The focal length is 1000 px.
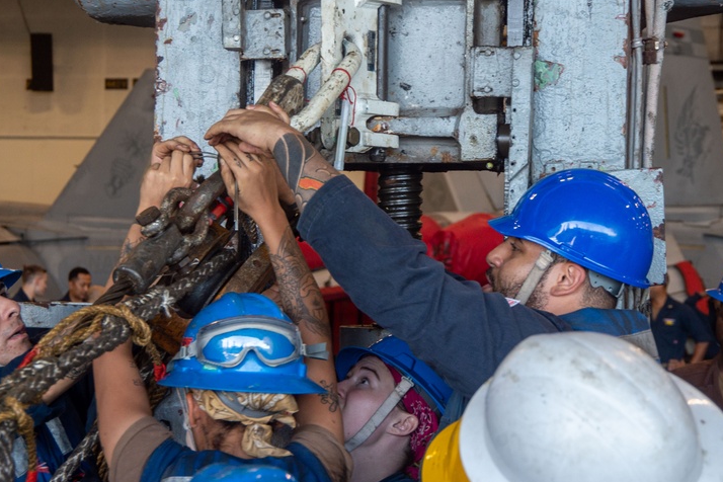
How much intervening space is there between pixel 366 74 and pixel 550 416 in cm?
120

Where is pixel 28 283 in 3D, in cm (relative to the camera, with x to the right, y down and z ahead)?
(-274, 35, 813)

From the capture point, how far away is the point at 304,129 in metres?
2.08

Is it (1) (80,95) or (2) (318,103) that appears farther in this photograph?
(1) (80,95)

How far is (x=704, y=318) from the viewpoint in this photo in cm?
749

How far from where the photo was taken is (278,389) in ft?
5.90

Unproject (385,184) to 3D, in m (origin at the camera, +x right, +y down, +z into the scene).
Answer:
(0.06, -0.15, 2.68)

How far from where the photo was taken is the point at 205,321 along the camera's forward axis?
1.90 meters

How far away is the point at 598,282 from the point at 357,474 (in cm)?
76

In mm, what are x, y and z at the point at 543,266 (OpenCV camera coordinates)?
(392, 56, 2160)

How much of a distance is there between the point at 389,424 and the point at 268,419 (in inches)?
25.1

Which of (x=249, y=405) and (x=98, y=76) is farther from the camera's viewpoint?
(x=98, y=76)

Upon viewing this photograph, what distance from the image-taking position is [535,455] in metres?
1.24

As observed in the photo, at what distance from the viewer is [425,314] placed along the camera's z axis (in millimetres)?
1840

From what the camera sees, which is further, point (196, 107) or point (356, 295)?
point (196, 107)

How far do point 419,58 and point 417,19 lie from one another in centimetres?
9

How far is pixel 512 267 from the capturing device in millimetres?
2203

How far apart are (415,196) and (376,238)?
835mm

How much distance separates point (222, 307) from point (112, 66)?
17173 mm

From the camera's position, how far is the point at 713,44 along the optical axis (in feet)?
57.2

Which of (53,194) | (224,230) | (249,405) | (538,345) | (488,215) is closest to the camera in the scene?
(538,345)

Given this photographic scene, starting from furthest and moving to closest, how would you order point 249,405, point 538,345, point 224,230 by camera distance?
point 224,230 > point 249,405 > point 538,345

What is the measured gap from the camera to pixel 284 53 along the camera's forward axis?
7.70 feet
